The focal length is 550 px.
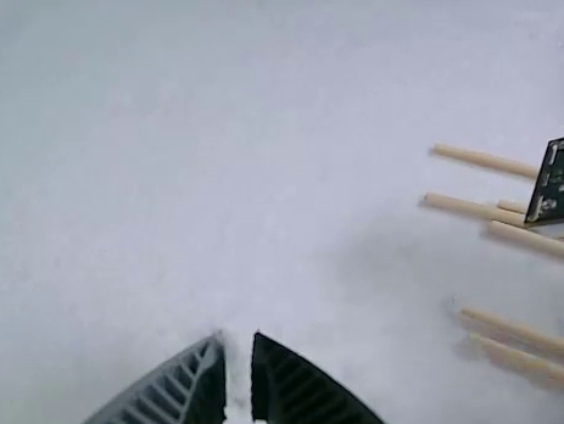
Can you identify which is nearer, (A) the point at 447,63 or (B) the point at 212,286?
(B) the point at 212,286

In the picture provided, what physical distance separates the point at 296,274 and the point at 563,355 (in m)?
0.12

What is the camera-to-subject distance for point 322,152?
31.6 centimetres

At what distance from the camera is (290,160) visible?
0.31 metres

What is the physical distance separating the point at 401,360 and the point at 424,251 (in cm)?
5.8

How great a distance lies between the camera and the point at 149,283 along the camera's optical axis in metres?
0.27

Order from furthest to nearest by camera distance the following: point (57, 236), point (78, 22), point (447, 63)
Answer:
point (78, 22) > point (447, 63) > point (57, 236)

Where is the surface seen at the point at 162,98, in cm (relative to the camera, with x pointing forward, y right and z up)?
(36.7, -7.9, 7.5)

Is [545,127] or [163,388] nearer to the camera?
[163,388]

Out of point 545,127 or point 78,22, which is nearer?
point 545,127

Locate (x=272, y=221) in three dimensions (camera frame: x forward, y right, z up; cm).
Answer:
(28.6, -0.5, -0.5)

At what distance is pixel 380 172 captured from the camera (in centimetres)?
30.0

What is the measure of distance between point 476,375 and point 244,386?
9.4cm

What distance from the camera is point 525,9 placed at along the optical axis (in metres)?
0.39

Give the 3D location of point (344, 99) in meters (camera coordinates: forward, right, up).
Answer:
(0.345, 0.038, 0.069)

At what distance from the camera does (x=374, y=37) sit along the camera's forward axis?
385 mm

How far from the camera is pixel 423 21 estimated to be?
392 millimetres

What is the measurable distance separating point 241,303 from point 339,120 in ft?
0.45

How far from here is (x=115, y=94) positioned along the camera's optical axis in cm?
37.7

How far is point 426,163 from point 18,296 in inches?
8.75

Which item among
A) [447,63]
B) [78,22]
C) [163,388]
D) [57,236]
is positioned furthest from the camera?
[78,22]

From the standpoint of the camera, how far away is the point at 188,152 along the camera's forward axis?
328 millimetres

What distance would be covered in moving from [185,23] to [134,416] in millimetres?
379
